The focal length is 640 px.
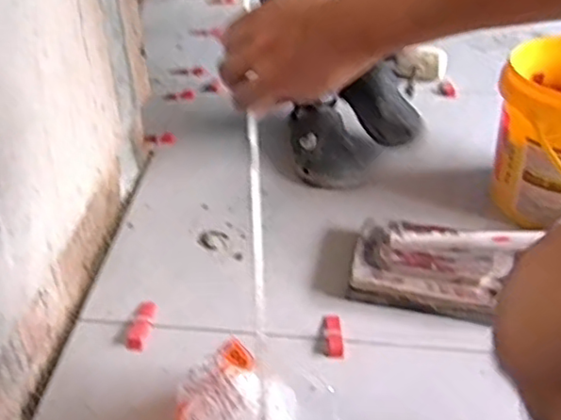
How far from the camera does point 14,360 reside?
0.757 m

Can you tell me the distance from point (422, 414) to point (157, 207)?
558 mm

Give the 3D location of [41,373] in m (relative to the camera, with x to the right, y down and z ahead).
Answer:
(-0.313, 0.213, 0.820)

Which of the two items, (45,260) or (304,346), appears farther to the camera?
(304,346)

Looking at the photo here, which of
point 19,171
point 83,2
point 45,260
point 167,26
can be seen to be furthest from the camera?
point 167,26

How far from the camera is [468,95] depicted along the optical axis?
145.0 centimetres

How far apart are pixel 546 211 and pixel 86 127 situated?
2.352ft

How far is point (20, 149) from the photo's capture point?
2.273ft

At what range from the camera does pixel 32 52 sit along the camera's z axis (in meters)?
0.717

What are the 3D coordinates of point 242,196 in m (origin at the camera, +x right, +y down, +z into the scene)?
(-0.068, -0.024, 1.132)

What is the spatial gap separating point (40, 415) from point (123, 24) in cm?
60.6

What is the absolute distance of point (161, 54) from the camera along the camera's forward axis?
1.645 m

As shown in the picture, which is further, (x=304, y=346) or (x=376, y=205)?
(x=376, y=205)

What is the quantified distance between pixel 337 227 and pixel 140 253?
12.73 inches

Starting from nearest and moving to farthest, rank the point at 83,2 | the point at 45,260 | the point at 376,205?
the point at 45,260 → the point at 83,2 → the point at 376,205

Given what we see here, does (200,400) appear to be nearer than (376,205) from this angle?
Yes

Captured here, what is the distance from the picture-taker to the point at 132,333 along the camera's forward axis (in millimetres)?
883

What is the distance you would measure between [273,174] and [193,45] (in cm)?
68.2

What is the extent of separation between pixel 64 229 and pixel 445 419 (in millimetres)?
555

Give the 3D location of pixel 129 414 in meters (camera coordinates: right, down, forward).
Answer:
(-0.185, 0.251, 0.778)

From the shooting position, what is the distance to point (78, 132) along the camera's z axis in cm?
86.2

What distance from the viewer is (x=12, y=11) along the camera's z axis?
66.8 centimetres

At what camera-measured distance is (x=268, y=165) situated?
119.8 centimetres
